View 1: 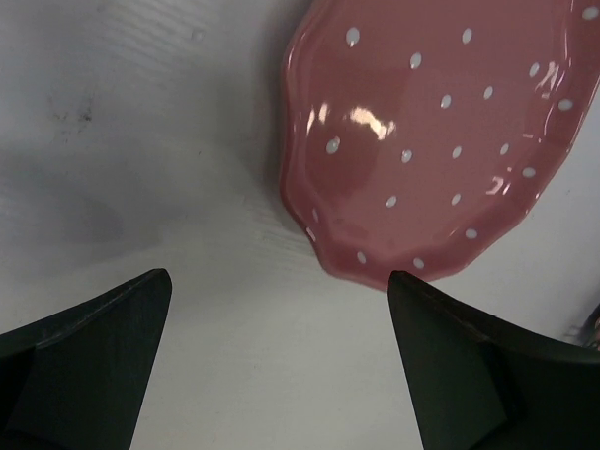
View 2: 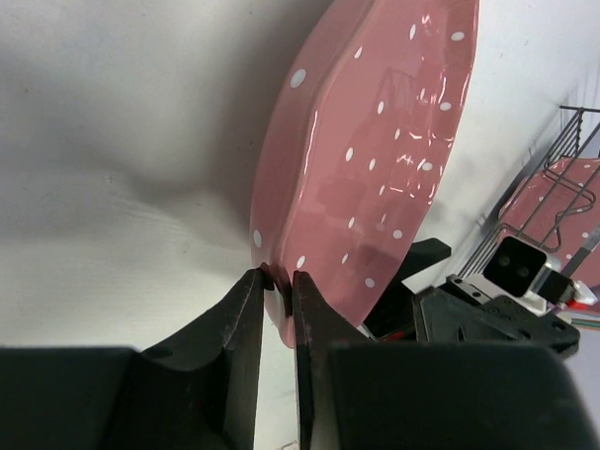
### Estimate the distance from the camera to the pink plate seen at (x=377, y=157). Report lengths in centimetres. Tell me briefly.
23.0 centimeters or so.

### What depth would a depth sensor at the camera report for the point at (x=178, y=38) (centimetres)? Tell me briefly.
13.0 centimeters.

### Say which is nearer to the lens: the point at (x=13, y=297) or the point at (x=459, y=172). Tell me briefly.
The nearer one is the point at (x=13, y=297).

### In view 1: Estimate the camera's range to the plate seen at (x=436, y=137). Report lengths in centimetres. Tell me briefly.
19.2 centimeters.

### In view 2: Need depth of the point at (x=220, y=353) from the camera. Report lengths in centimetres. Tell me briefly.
Looks like 7.0 centimeters.

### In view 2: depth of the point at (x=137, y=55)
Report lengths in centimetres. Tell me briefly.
The depth is 12.4 centimeters.

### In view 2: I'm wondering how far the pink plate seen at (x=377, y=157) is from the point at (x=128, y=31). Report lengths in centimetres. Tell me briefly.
It's about 15.1 centimeters.

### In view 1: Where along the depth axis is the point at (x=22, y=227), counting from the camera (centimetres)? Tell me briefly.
That's 13.4 centimeters.

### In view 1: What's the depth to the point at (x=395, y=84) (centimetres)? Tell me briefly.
The camera is 16.8 centimeters from the point at (x=395, y=84).

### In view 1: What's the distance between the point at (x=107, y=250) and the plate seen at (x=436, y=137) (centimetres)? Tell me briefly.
15.9 centimeters or so.

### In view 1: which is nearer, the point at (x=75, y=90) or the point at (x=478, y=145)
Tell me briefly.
It looks like the point at (x=75, y=90) is nearer.

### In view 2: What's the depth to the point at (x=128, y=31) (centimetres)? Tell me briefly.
Roughly 11.8 centimeters from the viewpoint.

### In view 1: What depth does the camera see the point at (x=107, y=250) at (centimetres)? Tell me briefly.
The point at (x=107, y=250) sits about 15.2 centimeters away.

